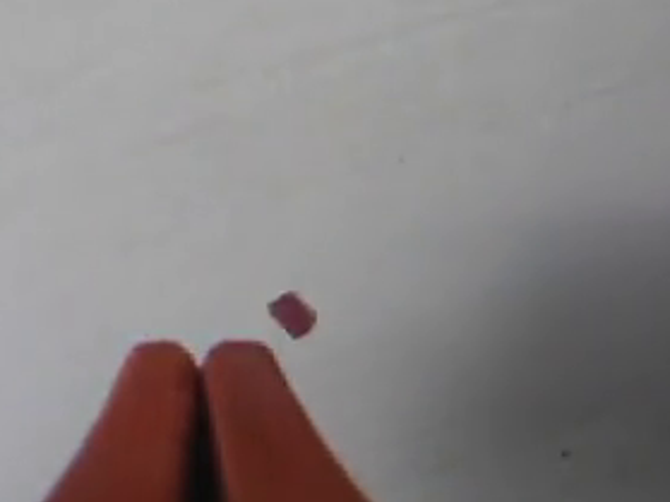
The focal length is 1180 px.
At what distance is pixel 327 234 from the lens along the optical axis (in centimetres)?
18.8

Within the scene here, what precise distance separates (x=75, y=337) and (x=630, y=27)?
10.0 centimetres

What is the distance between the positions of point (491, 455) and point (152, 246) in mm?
60

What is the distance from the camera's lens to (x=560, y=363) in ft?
0.610

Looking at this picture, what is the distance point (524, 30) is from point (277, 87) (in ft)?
0.132

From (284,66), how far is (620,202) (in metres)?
0.056

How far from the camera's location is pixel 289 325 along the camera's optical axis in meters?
0.186

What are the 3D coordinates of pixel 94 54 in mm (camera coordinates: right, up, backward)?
(-40, 32, -191)

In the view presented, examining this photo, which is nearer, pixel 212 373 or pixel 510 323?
pixel 212 373

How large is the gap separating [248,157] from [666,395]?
0.071 metres

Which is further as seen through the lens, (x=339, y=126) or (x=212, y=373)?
(x=339, y=126)

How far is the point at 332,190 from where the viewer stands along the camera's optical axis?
18.9cm

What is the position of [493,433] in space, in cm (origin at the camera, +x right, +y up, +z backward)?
(2.3, -2.7, -18.5)

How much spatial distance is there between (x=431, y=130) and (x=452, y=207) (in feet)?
0.041

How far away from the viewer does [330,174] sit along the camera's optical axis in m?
0.189

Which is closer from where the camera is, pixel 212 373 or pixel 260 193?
pixel 212 373

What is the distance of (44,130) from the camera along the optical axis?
0.622 ft

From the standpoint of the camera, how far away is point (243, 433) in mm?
97

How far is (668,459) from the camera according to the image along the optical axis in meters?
0.184

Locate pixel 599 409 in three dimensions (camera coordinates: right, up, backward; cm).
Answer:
(3.8, -2.3, -18.5)

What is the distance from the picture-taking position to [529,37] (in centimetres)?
19.2
